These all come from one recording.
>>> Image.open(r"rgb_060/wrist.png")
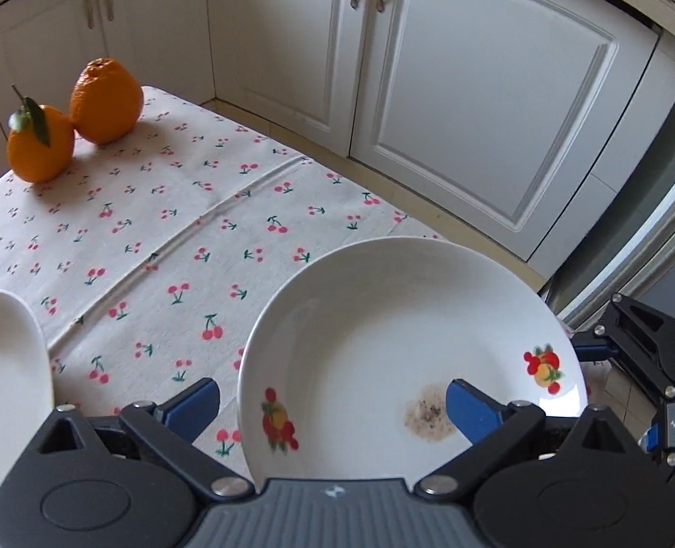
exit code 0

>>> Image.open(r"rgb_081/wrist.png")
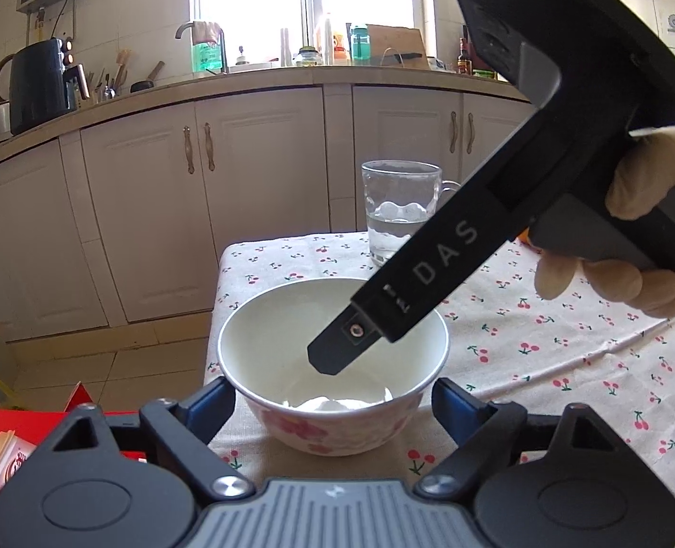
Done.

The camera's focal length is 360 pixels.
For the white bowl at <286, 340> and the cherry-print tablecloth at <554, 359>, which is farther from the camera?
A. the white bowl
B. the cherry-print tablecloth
B
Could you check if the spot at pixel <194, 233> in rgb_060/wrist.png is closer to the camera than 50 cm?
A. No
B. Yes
B
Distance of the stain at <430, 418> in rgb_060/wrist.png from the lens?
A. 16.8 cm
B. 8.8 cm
A
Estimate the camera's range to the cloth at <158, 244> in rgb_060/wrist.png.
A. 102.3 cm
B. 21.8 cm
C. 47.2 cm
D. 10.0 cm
B
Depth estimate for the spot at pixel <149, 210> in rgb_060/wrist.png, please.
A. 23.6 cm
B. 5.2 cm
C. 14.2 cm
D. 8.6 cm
A
